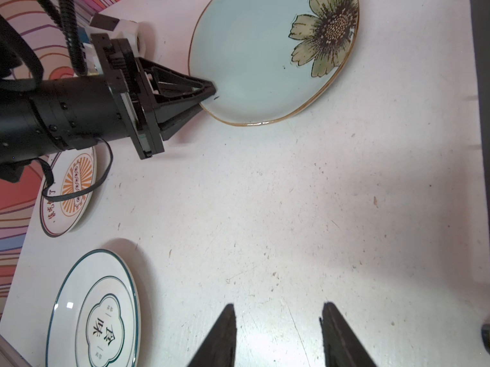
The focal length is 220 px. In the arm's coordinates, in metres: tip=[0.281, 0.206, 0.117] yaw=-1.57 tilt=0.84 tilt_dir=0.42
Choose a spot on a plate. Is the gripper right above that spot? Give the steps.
Plate: pixel (271, 50)
Spot straight below the gripper: (333, 289)
Gap right in the picture ≈ -0.053 m
Gap up in the picture ≈ 0.249 m
Picture right, in the arm's axes = (cos(yaw), sin(yaw)) = (cos(-1.57), sin(-1.57)) = (0.001, -1.000)
Picture up, in the arm's axes = (-sin(yaw), cos(yaw)) = (1.000, 0.001)
Move = gap right × picture right + gap up × picture up = -0.053 × (0.001, -1.000) + 0.249 × (1.000, 0.001) = (0.249, 0.053) m
Target = tip + move = (0.281, 0.206) + (0.249, 0.053) = (0.530, 0.259) m
Distance to move = √(0.249² + 0.053²) = 0.255 m
Lined up (within 0.02 m)? 0.255 ≥ 0.02, so no
